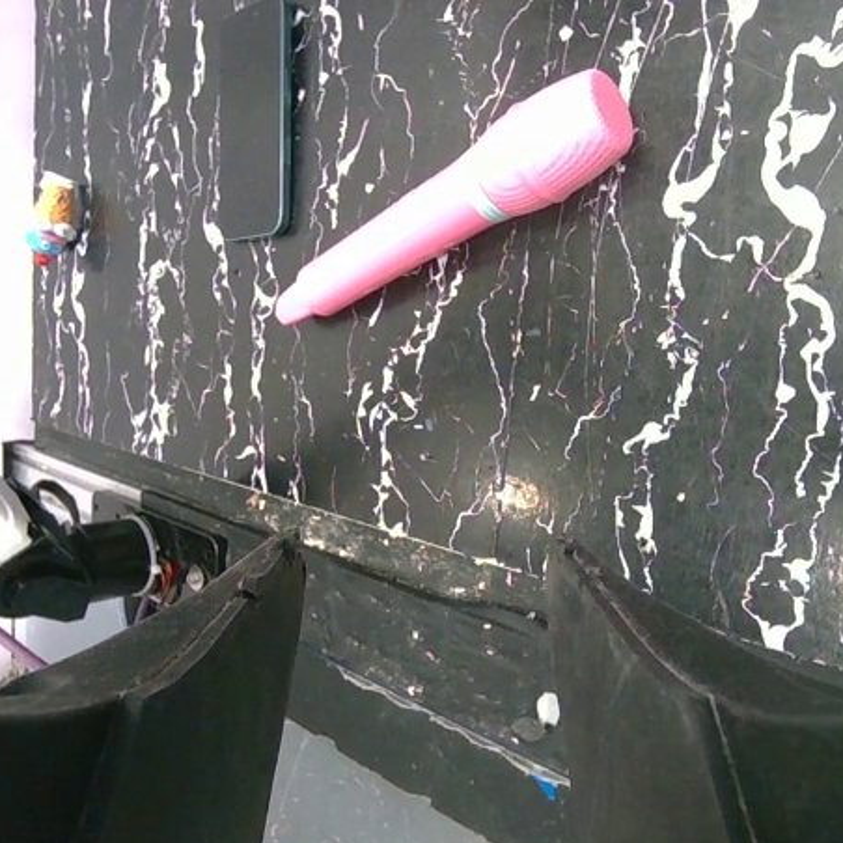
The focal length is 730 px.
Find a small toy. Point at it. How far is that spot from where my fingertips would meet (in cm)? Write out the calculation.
Where the fingertips would meet: at (422, 552), depth ~ 14.9 cm
Small toy: at (53, 234), depth ~ 63.6 cm
Ahead = object depth - fingertip depth = 63.6 - 14.9 = 48.7 cm
Right of the fingertips ~ -32.9 cm
Down from the fingertips ~ -21.4 cm
Total distance = sqrt(ahead**2 + right**2 + down**2) = sqrt(48.7**2 + (-32.9)**2 + (-21.4)**2) = 62.5 cm
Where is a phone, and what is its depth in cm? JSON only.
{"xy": [256, 36], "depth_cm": 47.3}
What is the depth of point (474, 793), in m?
0.40
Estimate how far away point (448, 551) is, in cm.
40.0
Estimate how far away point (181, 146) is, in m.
0.54
